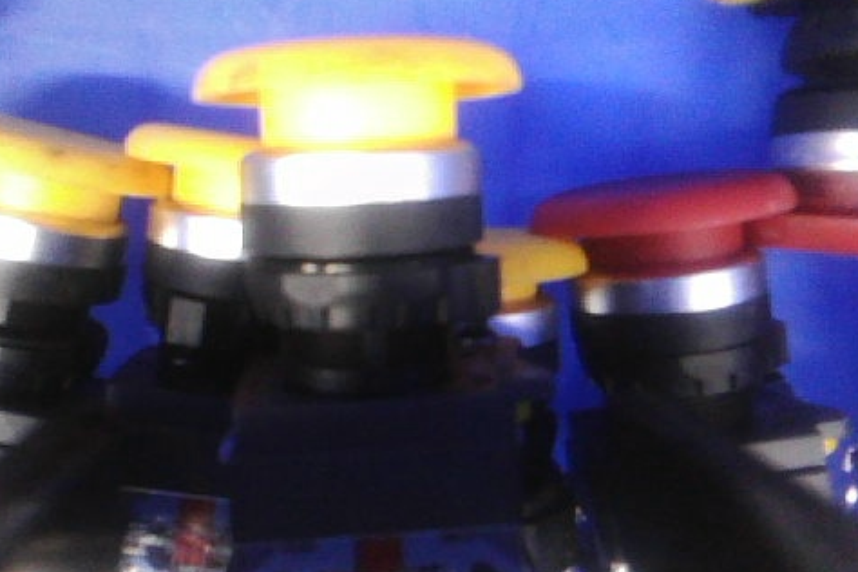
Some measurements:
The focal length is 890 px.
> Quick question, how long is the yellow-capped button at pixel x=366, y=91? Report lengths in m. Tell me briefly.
The estimate for the length of the yellow-capped button at pixel x=366, y=91 is 0.036 meters.
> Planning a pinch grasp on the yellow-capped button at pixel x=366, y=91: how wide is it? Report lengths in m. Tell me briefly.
The real-world width of the yellow-capped button at pixel x=366, y=91 is close to 0.012 meters.
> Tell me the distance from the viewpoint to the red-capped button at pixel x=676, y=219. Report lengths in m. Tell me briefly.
The red-capped button at pixel x=676, y=219 lies at roughly 0.122 meters from the camera.
